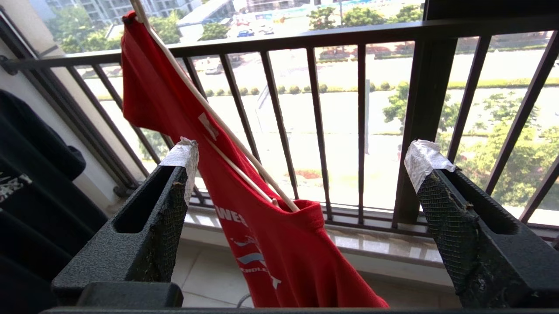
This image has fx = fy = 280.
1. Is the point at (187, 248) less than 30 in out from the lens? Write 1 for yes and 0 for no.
0
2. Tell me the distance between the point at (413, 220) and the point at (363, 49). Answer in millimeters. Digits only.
681
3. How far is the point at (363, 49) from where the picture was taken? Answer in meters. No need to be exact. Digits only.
0.69
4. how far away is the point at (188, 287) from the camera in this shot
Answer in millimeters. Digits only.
1446
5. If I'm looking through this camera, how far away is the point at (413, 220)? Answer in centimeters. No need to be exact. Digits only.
105
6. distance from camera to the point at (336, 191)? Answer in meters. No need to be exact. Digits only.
1.12
